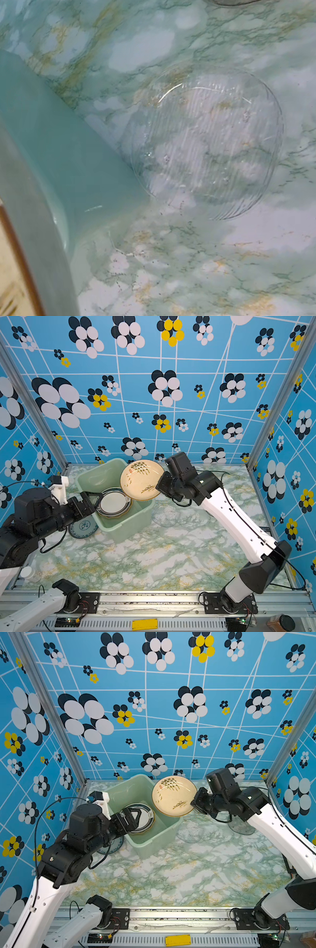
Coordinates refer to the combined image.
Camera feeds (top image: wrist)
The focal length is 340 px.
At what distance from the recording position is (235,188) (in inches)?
14.59

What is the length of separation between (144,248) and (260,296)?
0.12 m

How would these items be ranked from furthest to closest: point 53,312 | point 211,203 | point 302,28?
point 211,203 > point 302,28 > point 53,312

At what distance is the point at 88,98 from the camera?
429 millimetres

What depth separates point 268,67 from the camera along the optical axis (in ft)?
1.17

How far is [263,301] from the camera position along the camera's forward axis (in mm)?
365

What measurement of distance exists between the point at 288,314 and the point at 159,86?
0.784 feet

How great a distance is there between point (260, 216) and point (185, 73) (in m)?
0.15

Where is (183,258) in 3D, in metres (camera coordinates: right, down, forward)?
(0.023, 0.102, 0.392)

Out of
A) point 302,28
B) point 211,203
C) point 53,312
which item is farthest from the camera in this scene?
point 211,203

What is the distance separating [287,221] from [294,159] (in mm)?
52

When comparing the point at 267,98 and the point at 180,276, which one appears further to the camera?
the point at 180,276

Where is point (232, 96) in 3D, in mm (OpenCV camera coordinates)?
(67, -57, 369)

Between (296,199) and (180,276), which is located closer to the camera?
(296,199)

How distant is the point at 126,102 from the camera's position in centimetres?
41.1

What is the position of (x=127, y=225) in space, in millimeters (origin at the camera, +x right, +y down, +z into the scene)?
(-38, 75, 413)

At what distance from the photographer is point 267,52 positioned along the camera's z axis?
356 mm

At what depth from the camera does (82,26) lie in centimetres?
43.0

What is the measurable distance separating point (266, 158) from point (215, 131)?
5.1 cm

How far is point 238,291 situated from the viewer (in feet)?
1.22

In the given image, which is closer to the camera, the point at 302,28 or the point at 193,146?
the point at 302,28

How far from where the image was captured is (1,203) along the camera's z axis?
0.06 m

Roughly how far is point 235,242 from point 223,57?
0.568ft
